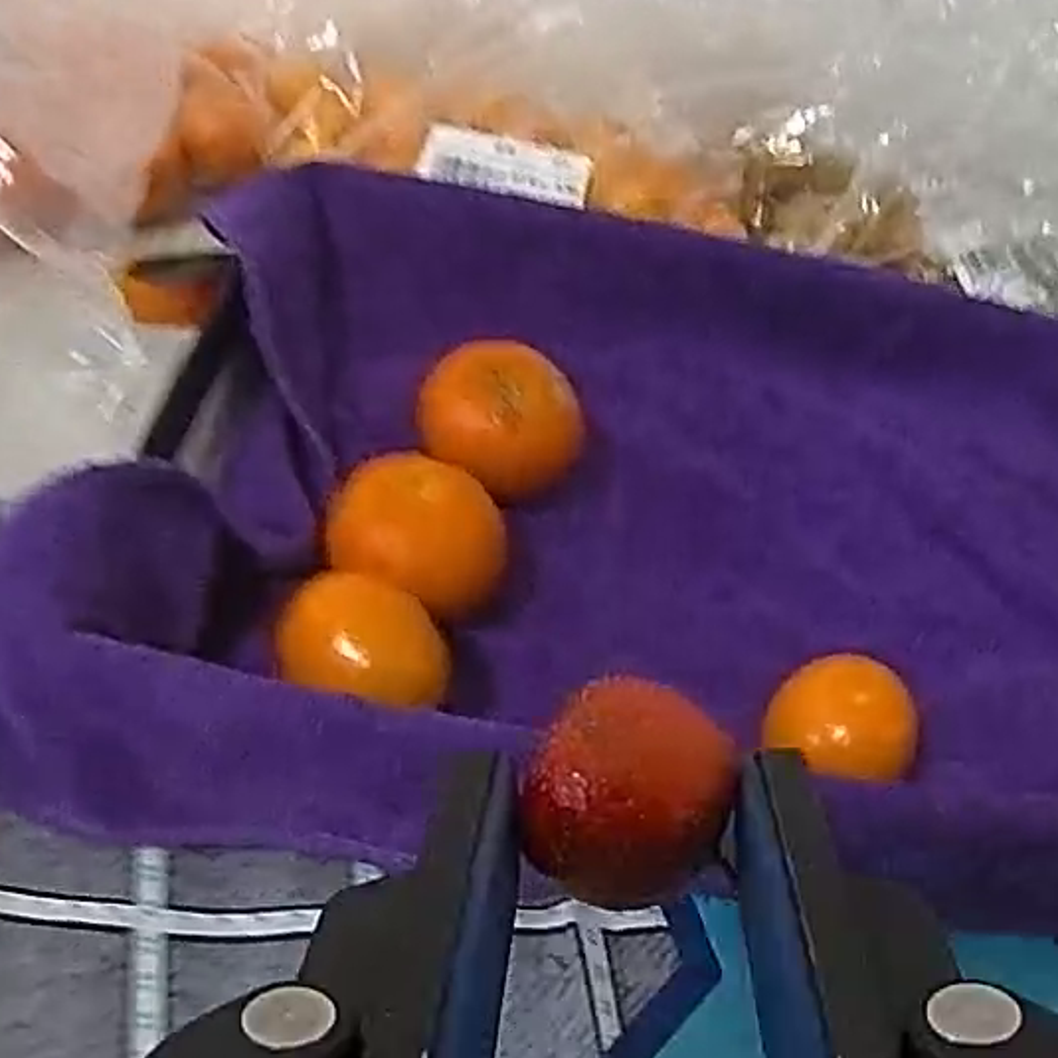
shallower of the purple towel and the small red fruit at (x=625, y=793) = the small red fruit
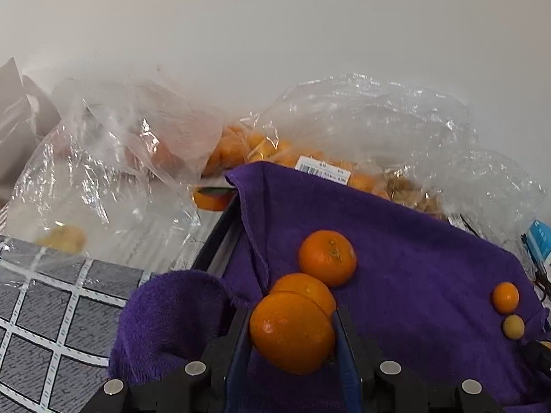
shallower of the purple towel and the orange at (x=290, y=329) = the orange
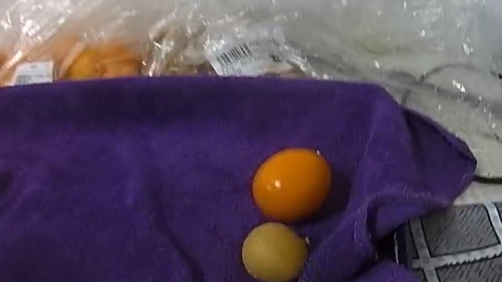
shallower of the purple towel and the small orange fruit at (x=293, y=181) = the small orange fruit
